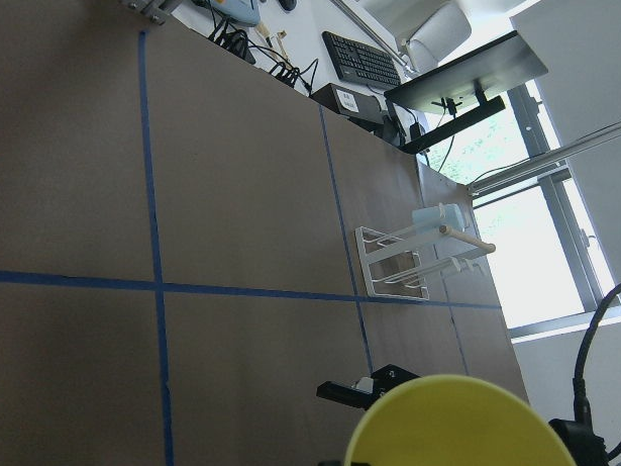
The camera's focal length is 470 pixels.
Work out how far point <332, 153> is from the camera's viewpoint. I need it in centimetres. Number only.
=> 91.8
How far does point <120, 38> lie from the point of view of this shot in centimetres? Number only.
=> 58.7
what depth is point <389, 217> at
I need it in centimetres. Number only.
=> 102.2
